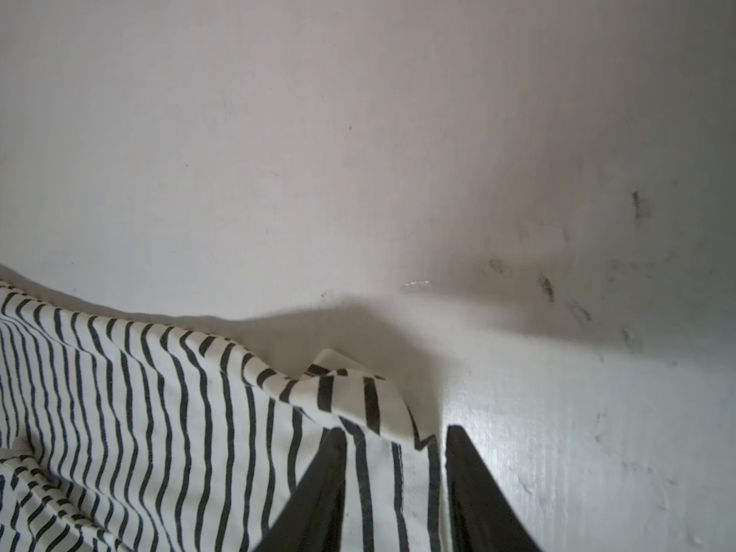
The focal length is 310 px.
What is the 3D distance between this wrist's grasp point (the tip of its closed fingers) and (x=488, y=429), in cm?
5.4

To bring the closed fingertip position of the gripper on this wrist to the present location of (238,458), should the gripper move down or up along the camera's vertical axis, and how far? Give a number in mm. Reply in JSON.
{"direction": "down", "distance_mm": 53}

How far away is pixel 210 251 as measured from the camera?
0.177 m

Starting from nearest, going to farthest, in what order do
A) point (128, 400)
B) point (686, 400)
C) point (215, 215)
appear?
1. point (686, 400)
2. point (215, 215)
3. point (128, 400)

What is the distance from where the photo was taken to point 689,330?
0.093 metres

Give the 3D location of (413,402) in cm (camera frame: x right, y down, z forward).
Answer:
(2.2, 5.3, 13.9)

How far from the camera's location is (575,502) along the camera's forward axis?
11.6cm

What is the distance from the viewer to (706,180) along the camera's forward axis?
85 millimetres

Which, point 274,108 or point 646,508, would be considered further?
point 274,108

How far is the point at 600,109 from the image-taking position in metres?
0.094

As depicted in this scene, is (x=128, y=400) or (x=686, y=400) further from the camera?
(x=128, y=400)

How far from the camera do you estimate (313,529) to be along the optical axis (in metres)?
0.062

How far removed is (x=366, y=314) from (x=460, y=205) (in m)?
0.061

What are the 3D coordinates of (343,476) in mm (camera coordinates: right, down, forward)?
(-7, 56, 94)

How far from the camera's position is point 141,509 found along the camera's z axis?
0.791ft

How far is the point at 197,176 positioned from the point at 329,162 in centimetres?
8.1

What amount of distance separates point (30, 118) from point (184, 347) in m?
0.187

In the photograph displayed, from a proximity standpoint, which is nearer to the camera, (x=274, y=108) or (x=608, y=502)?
(x=608, y=502)

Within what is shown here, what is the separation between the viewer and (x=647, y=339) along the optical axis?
9.8 centimetres

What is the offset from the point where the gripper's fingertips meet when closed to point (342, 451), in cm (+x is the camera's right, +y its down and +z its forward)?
(-1.4, -0.3, -0.9)

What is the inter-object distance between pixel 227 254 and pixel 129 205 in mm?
79

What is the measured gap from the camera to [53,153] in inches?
8.79

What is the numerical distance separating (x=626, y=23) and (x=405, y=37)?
74mm

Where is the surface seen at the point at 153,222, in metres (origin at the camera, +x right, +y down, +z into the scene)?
(-0.125, -0.030, 0.193)

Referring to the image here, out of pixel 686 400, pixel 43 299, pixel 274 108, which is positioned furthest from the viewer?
pixel 43 299

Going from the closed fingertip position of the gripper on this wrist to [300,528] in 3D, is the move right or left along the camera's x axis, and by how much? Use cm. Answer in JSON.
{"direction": "left", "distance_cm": 2.0}
